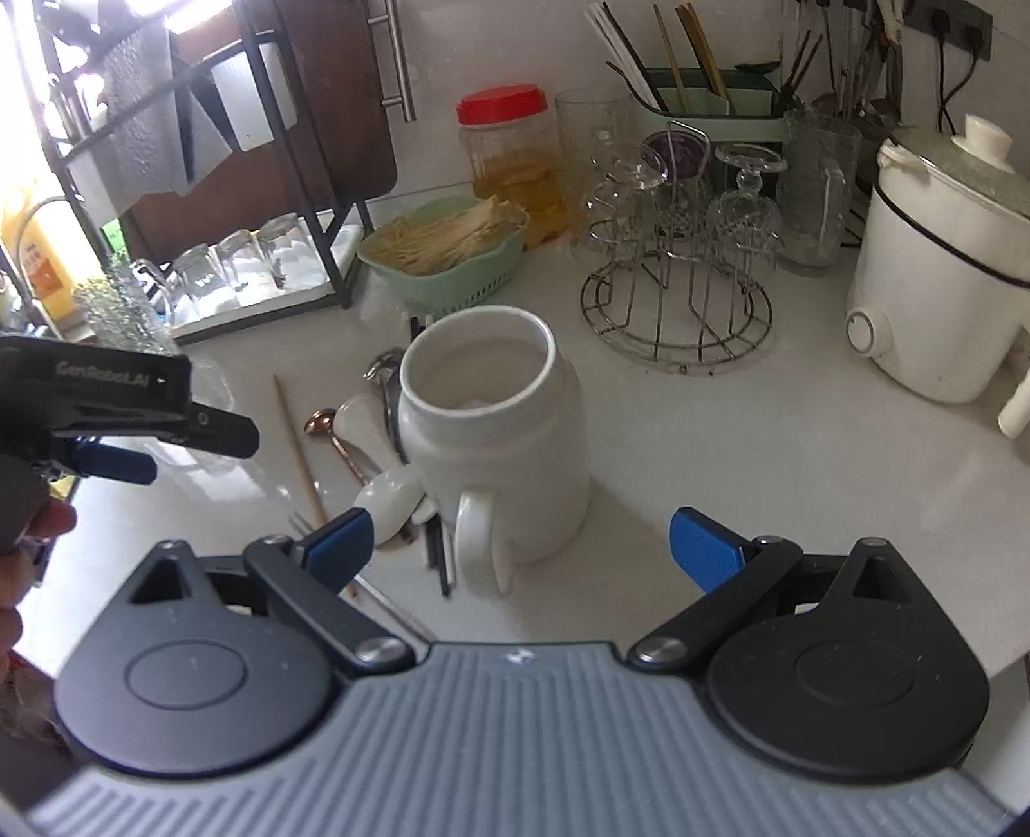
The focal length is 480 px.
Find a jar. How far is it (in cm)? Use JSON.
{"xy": [506, 132], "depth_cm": 41.6}
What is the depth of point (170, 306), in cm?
46.5
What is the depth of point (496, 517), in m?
0.200
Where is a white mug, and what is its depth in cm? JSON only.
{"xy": [491, 420], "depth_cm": 17.8}
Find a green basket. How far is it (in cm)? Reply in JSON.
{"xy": [438, 295], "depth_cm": 38.9}
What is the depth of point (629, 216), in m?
0.352
